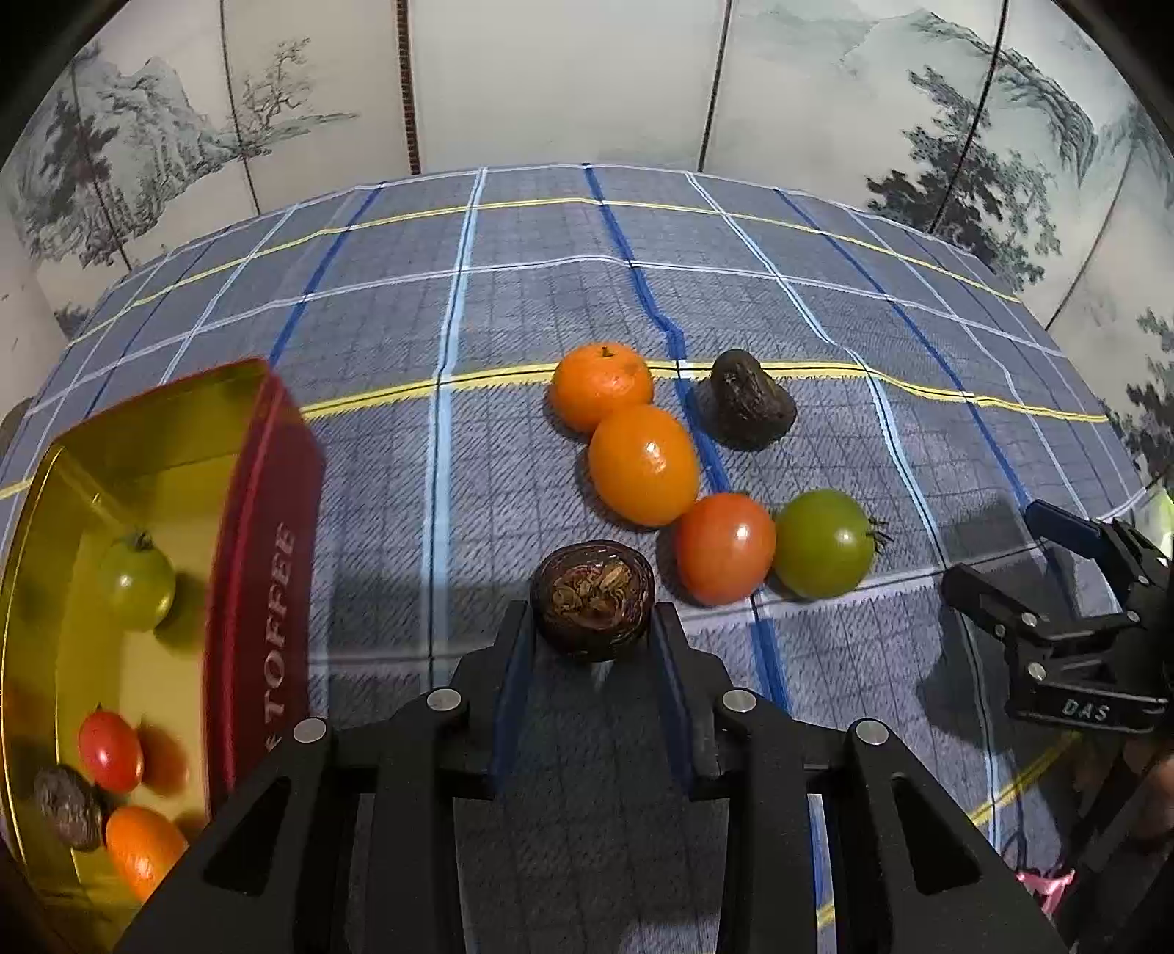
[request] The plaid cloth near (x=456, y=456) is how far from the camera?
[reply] Approx. 16.3 cm
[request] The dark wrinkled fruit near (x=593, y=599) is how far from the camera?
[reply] Approx. 11.3 cm
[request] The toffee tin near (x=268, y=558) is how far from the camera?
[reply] Approx. 10.6 cm
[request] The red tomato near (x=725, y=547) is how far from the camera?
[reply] Approx. 11.8 cm
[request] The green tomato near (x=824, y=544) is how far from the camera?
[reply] Approx. 11.8 cm
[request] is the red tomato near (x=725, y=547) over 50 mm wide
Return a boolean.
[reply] False
